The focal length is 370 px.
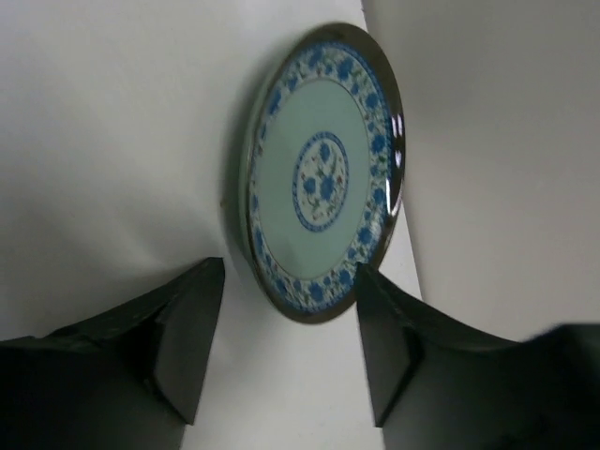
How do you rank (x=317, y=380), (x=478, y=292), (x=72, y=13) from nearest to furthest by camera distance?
(x=72, y=13) → (x=317, y=380) → (x=478, y=292)

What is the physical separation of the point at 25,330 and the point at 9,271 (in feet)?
0.056

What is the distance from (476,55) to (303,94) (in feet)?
0.357

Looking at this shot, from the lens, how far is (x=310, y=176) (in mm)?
190

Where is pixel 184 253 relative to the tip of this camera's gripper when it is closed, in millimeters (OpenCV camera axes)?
(-37, -7, -13)

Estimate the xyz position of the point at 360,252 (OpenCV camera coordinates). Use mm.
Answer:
(38, 15, 234)

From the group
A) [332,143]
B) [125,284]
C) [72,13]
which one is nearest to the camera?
[72,13]

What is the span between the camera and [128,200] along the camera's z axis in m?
0.116

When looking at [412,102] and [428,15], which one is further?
[412,102]

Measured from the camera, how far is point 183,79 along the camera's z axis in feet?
0.409

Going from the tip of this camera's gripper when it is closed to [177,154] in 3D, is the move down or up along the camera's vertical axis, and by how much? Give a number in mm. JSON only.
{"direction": "up", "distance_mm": 42}

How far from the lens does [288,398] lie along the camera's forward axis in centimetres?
20.9

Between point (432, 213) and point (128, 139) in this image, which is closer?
point (128, 139)

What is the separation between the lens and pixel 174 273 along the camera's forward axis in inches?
5.30

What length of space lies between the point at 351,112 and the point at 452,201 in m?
0.129

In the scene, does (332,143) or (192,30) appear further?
(332,143)

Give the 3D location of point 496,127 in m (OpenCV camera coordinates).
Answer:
(0.124, -0.063, 0.230)

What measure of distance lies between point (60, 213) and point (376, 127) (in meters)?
0.181

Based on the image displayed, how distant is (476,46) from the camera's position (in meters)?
0.203

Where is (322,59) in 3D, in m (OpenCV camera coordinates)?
(0.011, -0.081, 0.177)

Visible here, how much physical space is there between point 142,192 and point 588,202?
26.0cm

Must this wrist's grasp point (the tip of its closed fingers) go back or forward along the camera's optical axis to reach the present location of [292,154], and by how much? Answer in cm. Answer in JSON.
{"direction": "forward", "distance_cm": 2.7}

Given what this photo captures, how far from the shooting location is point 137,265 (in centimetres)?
12.2

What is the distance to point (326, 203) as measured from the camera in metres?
0.206

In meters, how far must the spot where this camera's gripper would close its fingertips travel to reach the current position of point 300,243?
0.043

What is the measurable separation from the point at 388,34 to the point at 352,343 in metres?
0.207

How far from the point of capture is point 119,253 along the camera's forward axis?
0.381 ft
